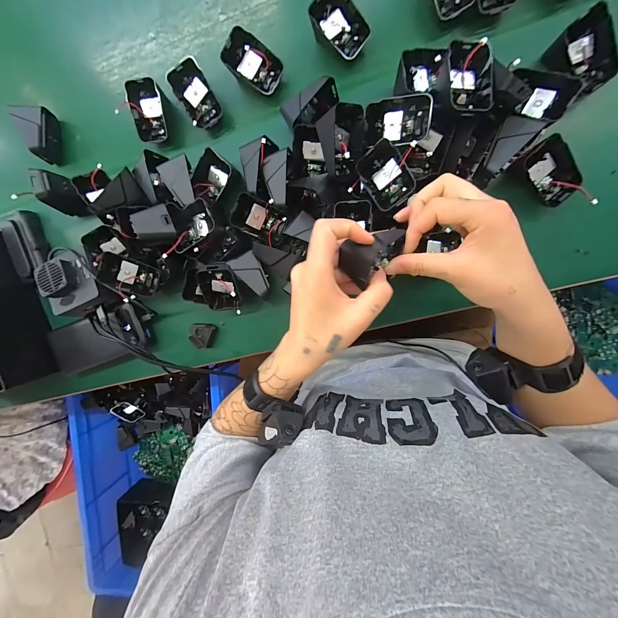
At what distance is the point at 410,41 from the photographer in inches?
13.19

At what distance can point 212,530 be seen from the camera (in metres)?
0.22

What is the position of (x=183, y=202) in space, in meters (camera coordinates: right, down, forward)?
(-0.156, -0.133, 0.343)

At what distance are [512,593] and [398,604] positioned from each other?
0.06 metres

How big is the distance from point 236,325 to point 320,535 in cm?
28.6

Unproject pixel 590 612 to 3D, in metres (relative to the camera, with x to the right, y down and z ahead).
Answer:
(0.130, 0.140, 0.127)

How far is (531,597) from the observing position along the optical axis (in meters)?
0.13

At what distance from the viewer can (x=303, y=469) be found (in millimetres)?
231

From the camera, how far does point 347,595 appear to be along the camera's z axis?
0.14m

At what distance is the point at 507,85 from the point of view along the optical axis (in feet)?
0.87

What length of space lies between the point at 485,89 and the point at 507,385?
0.29m

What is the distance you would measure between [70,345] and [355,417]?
432 millimetres

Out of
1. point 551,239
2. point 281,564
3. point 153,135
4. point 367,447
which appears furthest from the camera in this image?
point 153,135

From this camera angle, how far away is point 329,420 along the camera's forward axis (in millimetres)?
271

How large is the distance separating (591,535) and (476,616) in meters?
0.09

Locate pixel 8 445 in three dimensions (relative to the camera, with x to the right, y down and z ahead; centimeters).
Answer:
(-71.3, 32.4, 65.3)

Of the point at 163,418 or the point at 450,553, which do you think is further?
the point at 163,418

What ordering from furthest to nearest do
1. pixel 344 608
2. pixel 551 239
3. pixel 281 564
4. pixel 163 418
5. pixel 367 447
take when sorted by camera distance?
1. pixel 163 418
2. pixel 551 239
3. pixel 367 447
4. pixel 281 564
5. pixel 344 608

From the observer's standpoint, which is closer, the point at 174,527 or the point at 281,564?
the point at 281,564

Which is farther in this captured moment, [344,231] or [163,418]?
[163,418]

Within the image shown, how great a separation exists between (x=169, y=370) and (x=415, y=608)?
379 millimetres

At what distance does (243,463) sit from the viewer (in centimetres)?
29.5

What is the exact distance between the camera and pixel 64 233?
0.44 m
